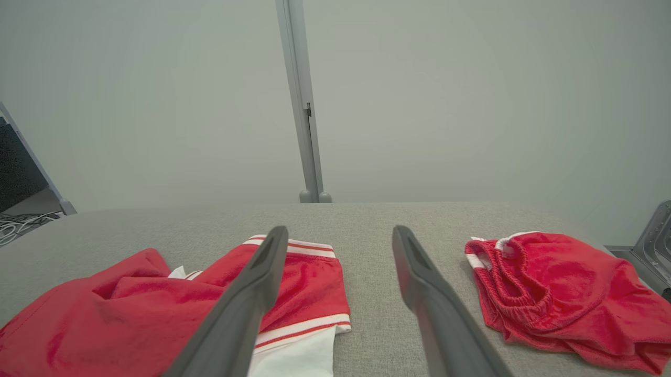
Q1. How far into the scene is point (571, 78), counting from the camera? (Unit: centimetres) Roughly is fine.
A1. 57cm

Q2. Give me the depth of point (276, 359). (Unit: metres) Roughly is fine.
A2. 0.22m

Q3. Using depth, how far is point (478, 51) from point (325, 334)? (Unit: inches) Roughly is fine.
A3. 27in

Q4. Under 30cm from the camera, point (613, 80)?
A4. no

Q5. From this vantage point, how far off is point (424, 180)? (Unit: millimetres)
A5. 752mm

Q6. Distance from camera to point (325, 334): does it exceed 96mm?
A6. yes

